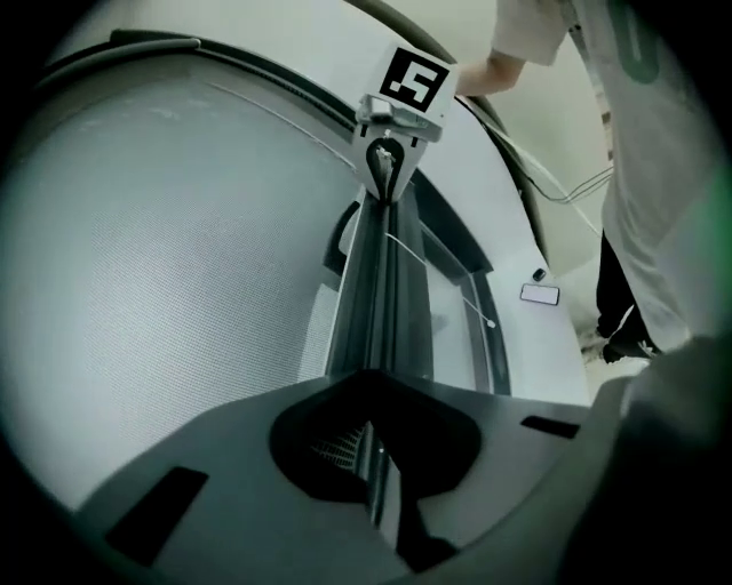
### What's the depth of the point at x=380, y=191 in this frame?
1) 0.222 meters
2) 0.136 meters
1

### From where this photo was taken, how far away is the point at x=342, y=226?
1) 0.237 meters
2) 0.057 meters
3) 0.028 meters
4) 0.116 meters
1

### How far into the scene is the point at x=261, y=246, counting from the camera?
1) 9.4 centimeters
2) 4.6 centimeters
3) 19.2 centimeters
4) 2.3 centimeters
3

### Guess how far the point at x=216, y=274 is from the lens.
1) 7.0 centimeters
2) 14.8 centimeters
2

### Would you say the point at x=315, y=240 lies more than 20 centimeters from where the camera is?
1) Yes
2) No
1

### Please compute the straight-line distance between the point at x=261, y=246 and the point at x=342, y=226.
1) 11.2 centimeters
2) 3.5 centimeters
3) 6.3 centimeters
1

